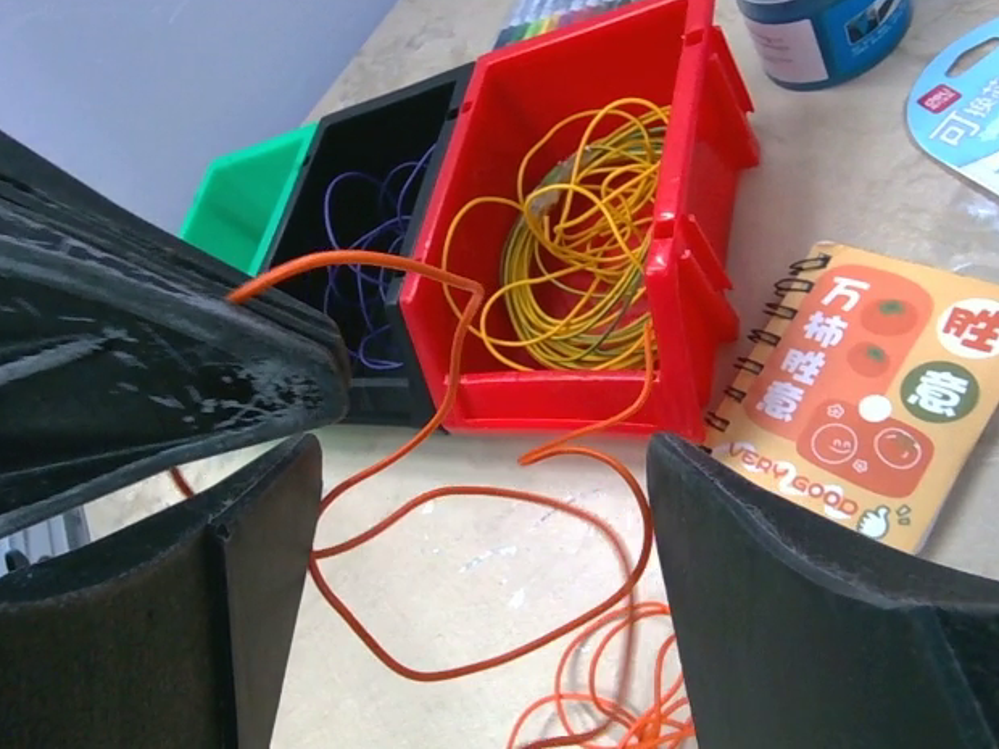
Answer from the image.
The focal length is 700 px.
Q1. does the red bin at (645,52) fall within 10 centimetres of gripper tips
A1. No.

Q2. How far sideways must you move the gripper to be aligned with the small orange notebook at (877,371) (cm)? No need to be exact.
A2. 14 centimetres to the right.

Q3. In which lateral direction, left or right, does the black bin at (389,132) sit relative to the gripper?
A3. Left.

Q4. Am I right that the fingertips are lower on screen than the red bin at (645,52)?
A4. Yes.

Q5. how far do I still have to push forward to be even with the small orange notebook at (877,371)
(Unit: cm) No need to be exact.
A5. 7 centimetres.

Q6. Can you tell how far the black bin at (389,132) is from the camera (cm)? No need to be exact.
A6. 40 centimetres.

